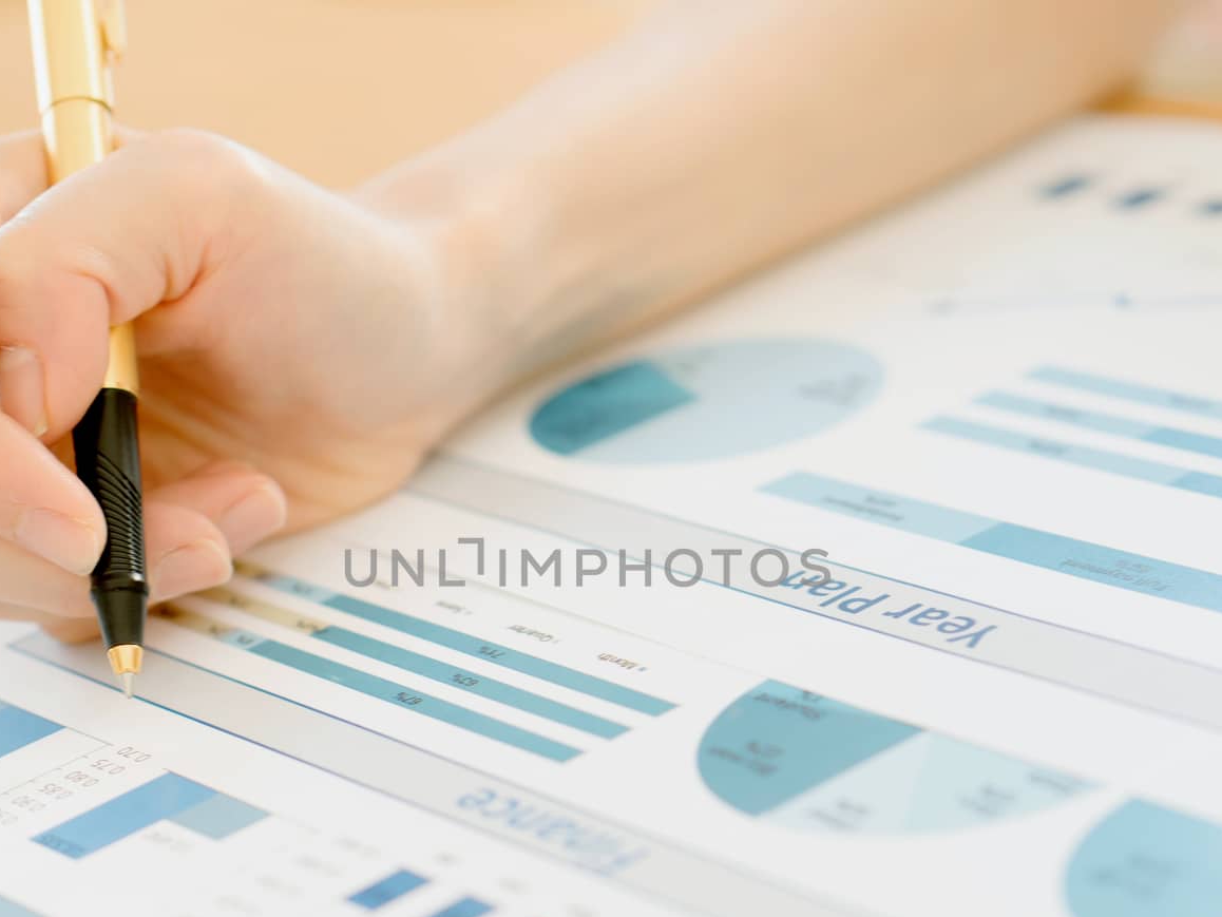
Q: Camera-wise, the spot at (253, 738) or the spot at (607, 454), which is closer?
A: the spot at (253, 738)
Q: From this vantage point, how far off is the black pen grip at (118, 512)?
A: 0.376 m
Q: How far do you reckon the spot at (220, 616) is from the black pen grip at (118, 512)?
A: 0.030 m
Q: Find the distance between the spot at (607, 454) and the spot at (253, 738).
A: 0.093 m
